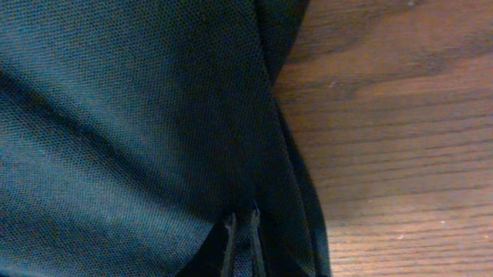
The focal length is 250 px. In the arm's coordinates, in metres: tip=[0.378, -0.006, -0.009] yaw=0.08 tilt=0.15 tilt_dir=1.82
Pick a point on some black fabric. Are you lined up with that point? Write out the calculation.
Black fabric: pixel (148, 147)
Where the gripper would land: (243, 225)
Offset right in the image ≈ -0.035 m
Offset up in the image ≈ 0.031 m
Image right, in the arm's axes = (cos(yaw), sin(yaw)) = (cos(0.08), sin(0.08)) = (0.997, 0.080)
Image up, in the arm's axes = (-sin(yaw), cos(yaw)) = (-0.080, 0.997)
Move = offset right × image right + offset up × image up = -0.035 × (0.997, 0.080) + 0.031 × (-0.080, 0.997) = (-0.037, 0.028) m
Target = tip + move = (0.378, -0.006) + (-0.037, 0.028) = (0.341, 0.022) m
Length of the move = √((-0.037)² + 0.028²) = 0.046 m
Lined up (within 0.02 m)? 0.046 ≥ 0.02, so no
